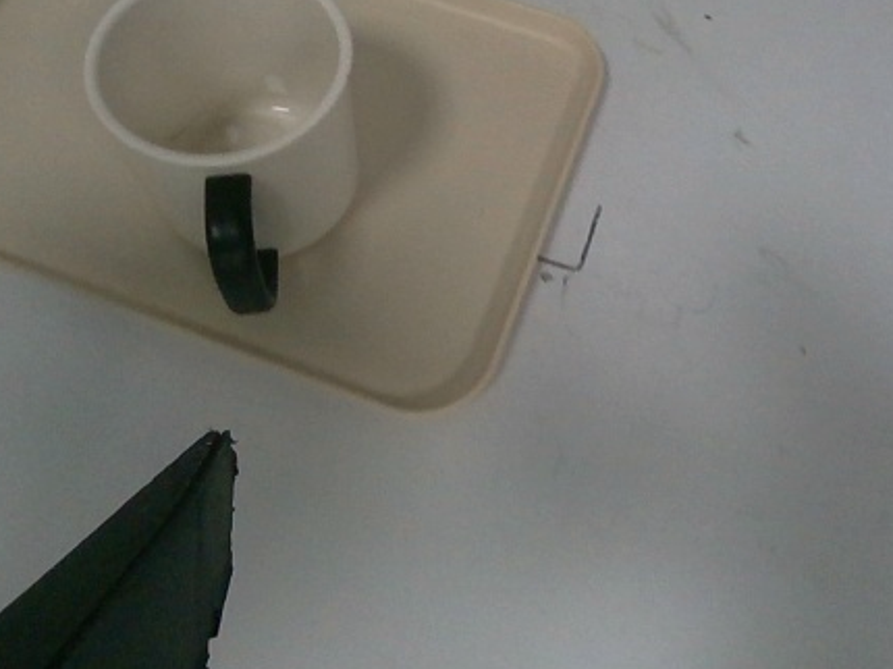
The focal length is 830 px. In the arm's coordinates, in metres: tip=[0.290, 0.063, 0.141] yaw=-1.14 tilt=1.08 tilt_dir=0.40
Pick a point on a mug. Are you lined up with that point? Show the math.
Mug: at (219, 63)
Where the gripper would land if it went straight down: (458, 651)
Error right in the picture ≈ -0.111 m
Error up in the picture ≈ 0.226 m
Picture right, in the arm's axes = (cos(yaw), sin(yaw)) = (cos(-1.14), sin(-1.14)) = (0.418, -0.909)
Picture up, in the arm's axes = (-sin(yaw), cos(yaw)) = (0.909, 0.418)
Move = error right * picture right + error up * picture up = -0.111 * (0.418, -0.909) + 0.226 * (0.909, 0.418) = (0.159, 0.195) m
Goal = tip + move = (0.290, 0.063) + (0.159, 0.195) = (0.449, 0.258) m
Distance to move = sqrt(0.159^2 + 0.195^2) = 0.252 m
Lined up (within 0.02 m)? 0.252 >= 0.02, so no
